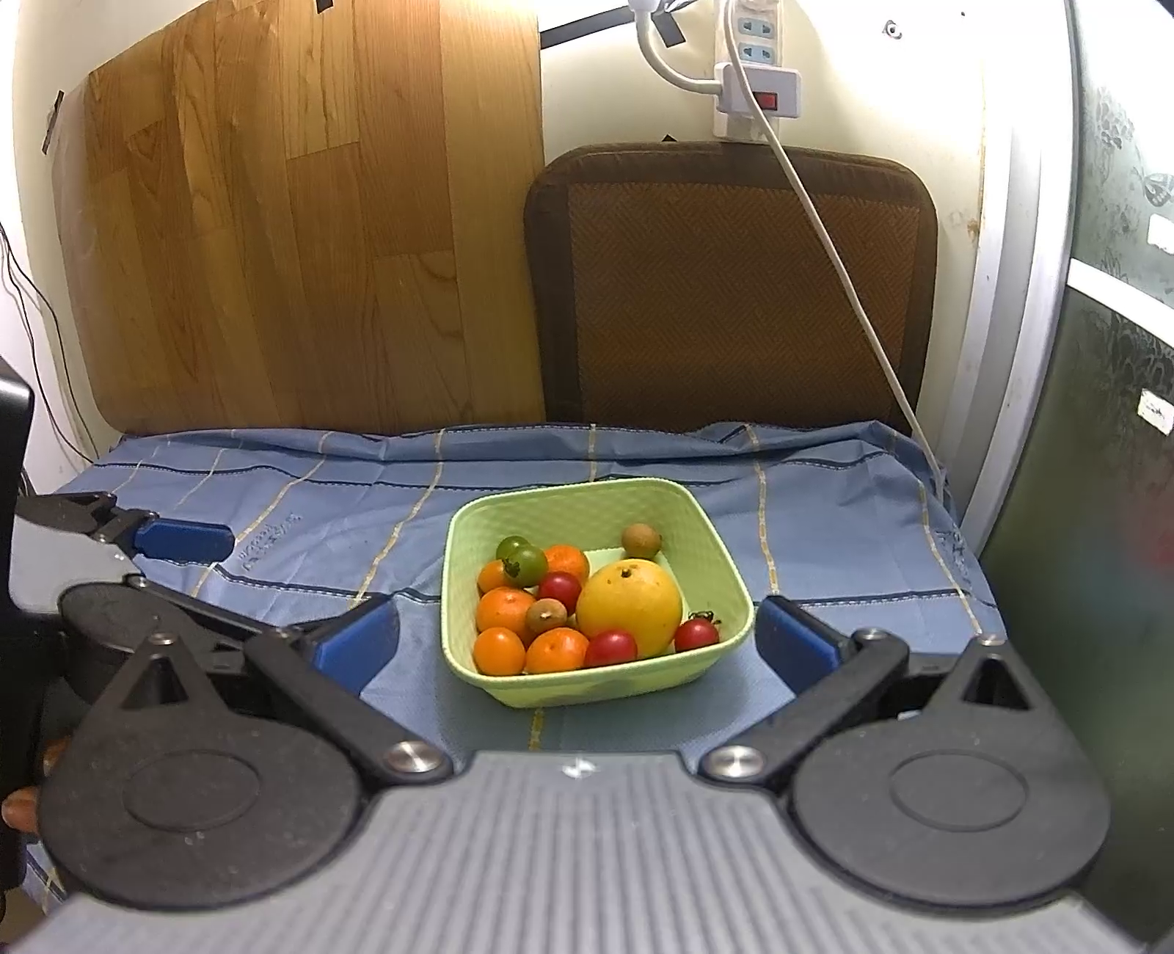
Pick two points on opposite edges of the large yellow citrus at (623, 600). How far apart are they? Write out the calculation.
True size ~ 5.8 cm
Edges: (585, 584), (679, 625)
Size in pixels = sqrt((679 - 585)**2 + (625 - 584)**2) = 103 px
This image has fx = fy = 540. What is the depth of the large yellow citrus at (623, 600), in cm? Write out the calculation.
Distance from the camera = focal length * true size / size in pixels = 540 * 5.8 / 103 = 30.4 cm
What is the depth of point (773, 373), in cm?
47.7
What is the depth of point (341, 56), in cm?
35.5
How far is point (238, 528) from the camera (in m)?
0.435
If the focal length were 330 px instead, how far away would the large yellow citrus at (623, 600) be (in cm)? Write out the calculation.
Distance from the camera = focal length * true size / size in pixels = 330 * 5.8 / 103 = 18.6 cm
